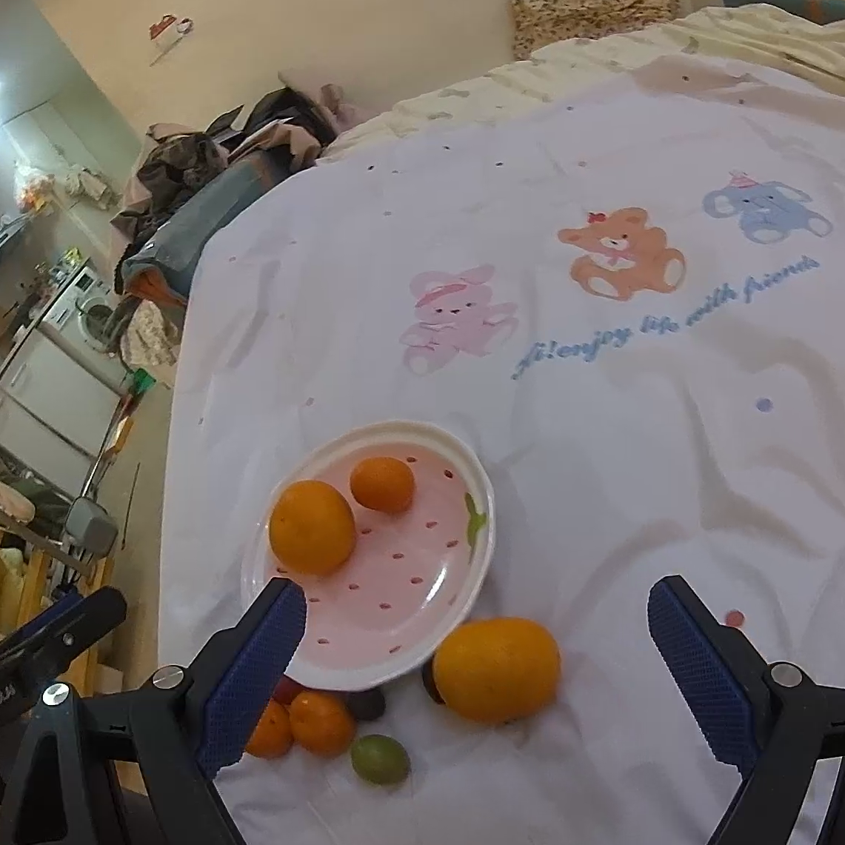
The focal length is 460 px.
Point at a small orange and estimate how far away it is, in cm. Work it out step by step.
Position in the image: (381, 483)
Edges: (350, 477), (414, 490)
Apparent size = sqrt((414 - 350)^2 + (490 - 477)^2) = 65 px
Actual size: about 4.5 cm
Distance from the camera = focal length * actual size / apparent size = 460 * 4.5 / 65 = 31.8 cm
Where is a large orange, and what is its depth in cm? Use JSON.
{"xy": [311, 523], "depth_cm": 28.0}
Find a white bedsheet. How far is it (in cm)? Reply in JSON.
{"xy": [834, 429], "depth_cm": 21.0}
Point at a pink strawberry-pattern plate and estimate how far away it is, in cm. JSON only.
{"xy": [410, 580], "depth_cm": 28.7}
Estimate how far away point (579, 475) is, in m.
0.272
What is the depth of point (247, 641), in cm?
8.0
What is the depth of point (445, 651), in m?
0.210
